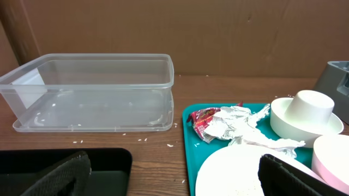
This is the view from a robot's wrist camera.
Q1. For the bowl located at (288, 126), what's the left/right correction for the gripper?
A1. 19.9 cm to the right.

Q2. Which way must you shift to be aligned with the cup located at (310, 106): left or right?
A2. Right.

Q3. Along the direction of approach, how far does the cup located at (310, 106) lie ahead of the tips?
A3. 19.5 cm.

Q4. Question for the scene: gripper goes 32 cm ahead in its facing direction — is the bowl located at (288, 126) still beyond it? True or false?
A4. False.

